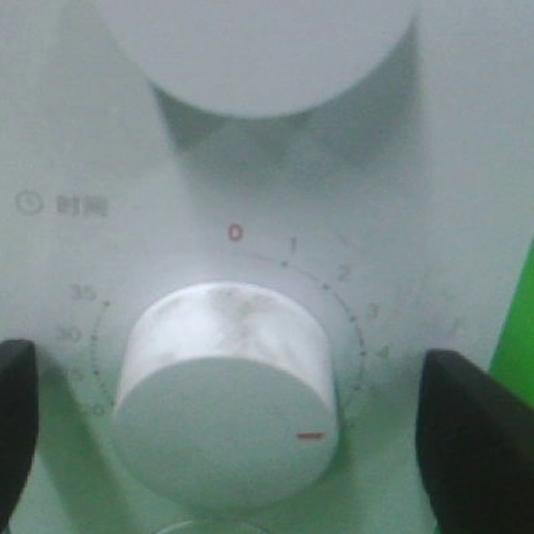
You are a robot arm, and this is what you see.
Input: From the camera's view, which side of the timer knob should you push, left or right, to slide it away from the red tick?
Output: right
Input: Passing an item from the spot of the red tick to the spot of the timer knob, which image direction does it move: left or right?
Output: left
